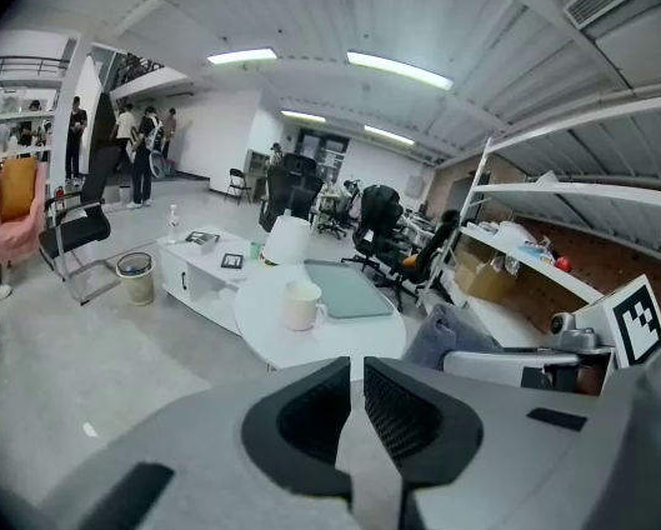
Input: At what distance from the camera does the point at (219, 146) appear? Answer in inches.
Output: 143.2
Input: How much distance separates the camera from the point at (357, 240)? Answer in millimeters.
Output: 2207
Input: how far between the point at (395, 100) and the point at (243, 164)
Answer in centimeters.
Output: 339.8
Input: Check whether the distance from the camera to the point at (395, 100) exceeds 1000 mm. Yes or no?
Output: yes
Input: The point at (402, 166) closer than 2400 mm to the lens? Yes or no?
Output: no
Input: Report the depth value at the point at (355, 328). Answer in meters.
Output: 0.469
